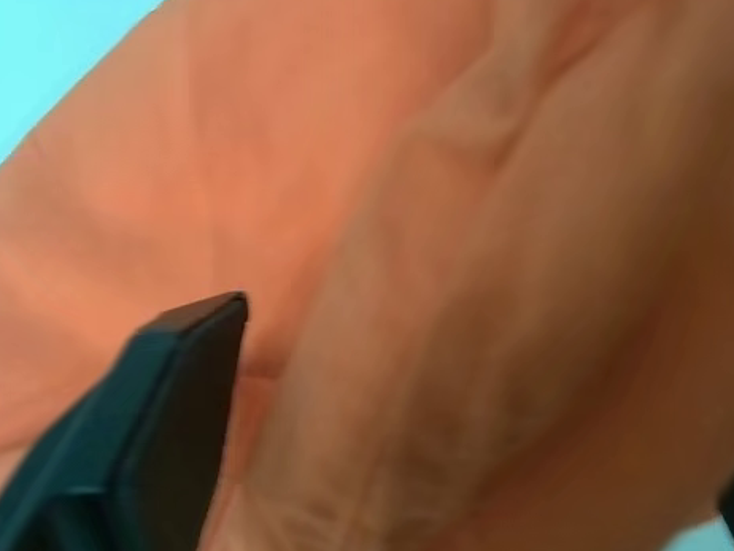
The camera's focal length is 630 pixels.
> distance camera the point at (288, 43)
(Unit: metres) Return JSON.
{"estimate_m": 0.109}
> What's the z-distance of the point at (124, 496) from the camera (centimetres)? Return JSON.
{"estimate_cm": 6.9}
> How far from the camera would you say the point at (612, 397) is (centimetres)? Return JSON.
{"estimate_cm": 7.7}
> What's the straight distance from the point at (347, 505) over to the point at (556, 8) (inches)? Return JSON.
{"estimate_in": 2.8}
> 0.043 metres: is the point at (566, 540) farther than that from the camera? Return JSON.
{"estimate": true}
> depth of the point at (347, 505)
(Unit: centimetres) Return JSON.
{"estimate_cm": 8.1}
